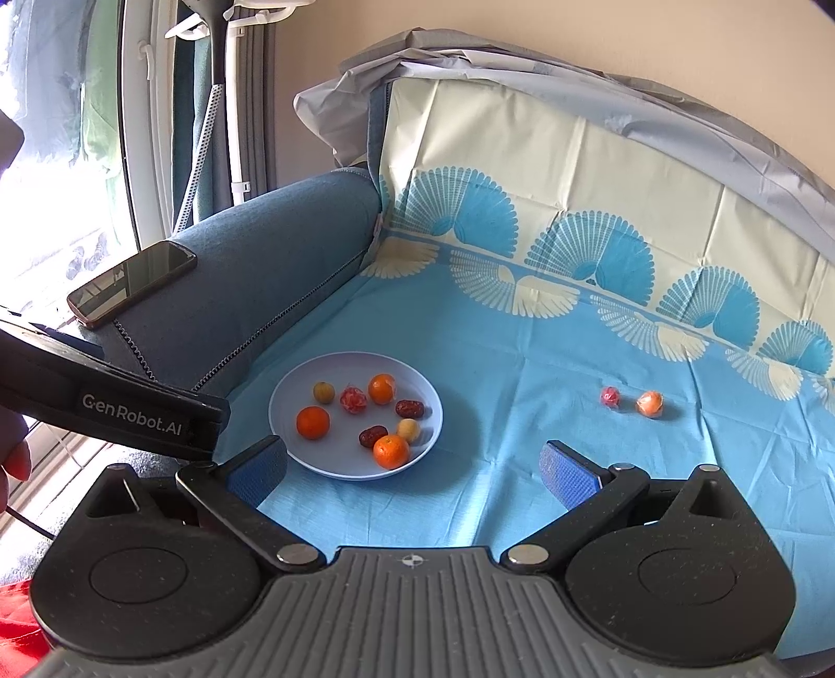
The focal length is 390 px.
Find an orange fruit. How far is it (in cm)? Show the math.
Position in the image: (392, 448)
Opposite edges: (374, 457), (408, 446)
Span in pixels = √((408 − 374)² + (457 − 446)²) = 36 px
Physical span ≈ 3.8 cm
Distance = focal length × physical span ÷ span in pixels = 390 × 3.8 ÷ 36 = 41.2 cm
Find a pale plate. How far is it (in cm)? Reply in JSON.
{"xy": [337, 455], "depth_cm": 40.6}
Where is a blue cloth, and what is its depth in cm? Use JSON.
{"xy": [517, 382], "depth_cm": 53.9}
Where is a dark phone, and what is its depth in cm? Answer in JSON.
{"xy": [114, 290], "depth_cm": 33.2}
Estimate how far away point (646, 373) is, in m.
0.57
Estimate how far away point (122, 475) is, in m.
0.07
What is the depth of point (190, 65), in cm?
67.5
